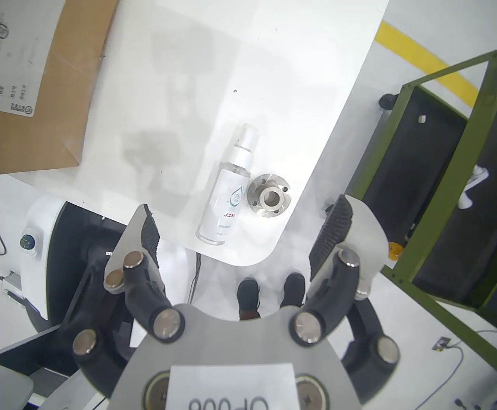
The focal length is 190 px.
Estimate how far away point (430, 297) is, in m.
0.392
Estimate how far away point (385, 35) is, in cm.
73.6
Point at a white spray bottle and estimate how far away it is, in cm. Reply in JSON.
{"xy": [229, 188], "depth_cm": 21.2}
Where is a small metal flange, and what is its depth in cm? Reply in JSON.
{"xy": [270, 195], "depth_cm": 22.9}
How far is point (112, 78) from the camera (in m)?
0.215
